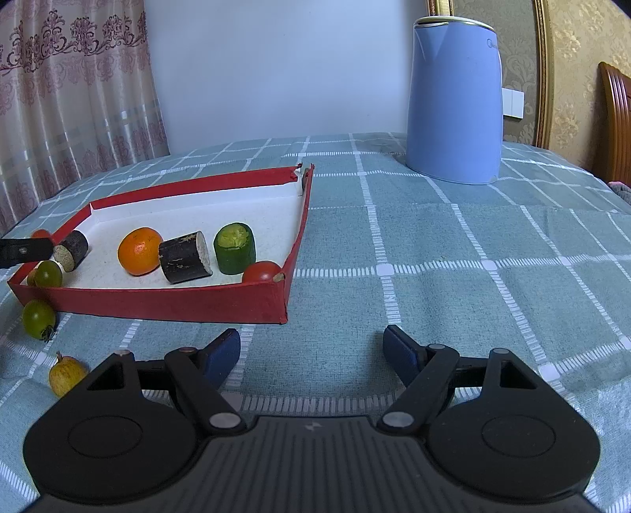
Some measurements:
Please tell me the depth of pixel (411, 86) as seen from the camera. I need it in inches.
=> 13.5 inches
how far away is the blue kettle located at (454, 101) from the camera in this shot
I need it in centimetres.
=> 29.4 centimetres
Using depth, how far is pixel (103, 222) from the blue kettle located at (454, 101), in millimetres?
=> 493 millimetres
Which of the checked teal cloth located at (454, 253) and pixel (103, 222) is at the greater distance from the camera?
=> Pixel (103, 222)
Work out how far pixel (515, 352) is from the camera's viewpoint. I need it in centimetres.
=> 13.7 centimetres
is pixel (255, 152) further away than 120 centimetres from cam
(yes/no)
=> No
